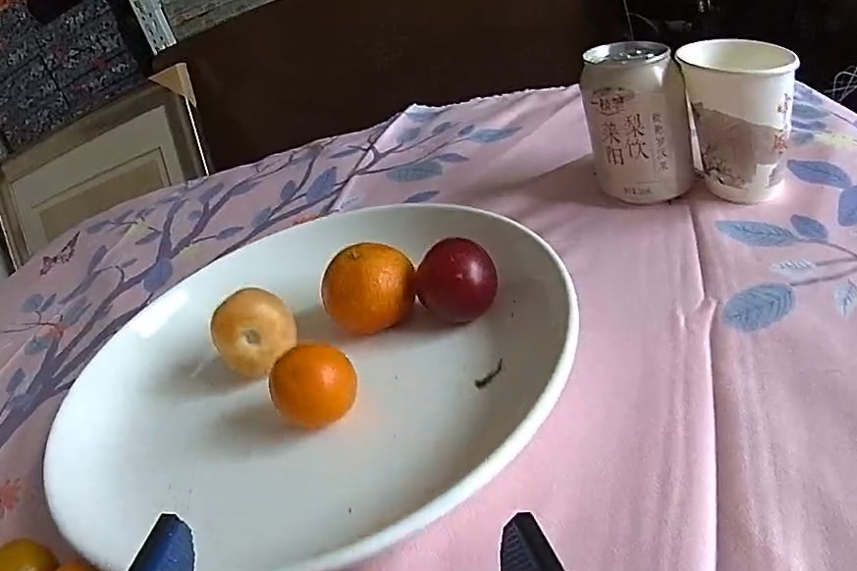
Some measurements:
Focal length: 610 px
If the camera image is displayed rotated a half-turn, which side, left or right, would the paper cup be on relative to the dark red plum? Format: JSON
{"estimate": "left"}
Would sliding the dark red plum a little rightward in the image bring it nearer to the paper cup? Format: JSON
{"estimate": "yes"}
